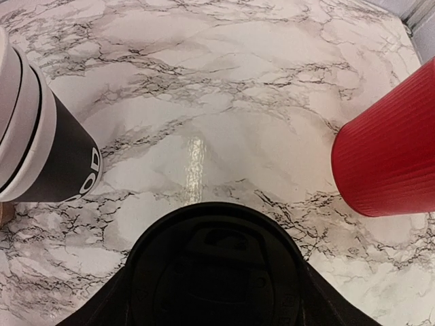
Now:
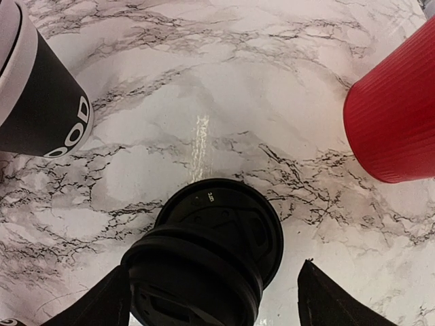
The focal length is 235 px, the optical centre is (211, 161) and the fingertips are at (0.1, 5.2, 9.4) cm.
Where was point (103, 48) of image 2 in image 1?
[109, 94]
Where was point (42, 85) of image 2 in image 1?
[62, 148]
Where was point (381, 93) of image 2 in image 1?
[369, 136]
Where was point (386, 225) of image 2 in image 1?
[370, 255]
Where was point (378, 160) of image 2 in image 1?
[363, 196]
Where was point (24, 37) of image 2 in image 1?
[45, 107]
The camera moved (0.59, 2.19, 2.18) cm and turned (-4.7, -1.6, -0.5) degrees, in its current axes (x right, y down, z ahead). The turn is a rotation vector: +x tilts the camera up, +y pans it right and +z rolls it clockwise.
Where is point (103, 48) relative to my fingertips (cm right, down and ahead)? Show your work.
Same point in image 1: (109, 94)
Lens distortion: too large to triangulate
Estimated depth ~ 18.8 cm
Right of the camera ~ -10.2 cm
Down from the camera ~ -10.6 cm
From the fingertips = (right, down, depth) - fingertips = (-10.2, -10.6, 18.8) - (0.1, 5.2, 9.4) = (-10.3, -15.8, 9.4) cm
If I closed now, would that point be between the fingertips? no
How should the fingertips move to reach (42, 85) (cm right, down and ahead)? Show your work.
Same point in image 1: (62, 148)
Lens distortion: too large to triangulate
Estimated depth ~ 9.7 cm
Right of the camera ~ -9.0 cm
Down from the camera ~ -4.0 cm
From the fingertips = (right, down, depth) - fingertips = (-9.0, -4.0, 9.7) - (0.1, 5.2, 9.4) = (-9.1, -9.2, 0.3) cm
If I closed now, would that point be between the fingertips? no
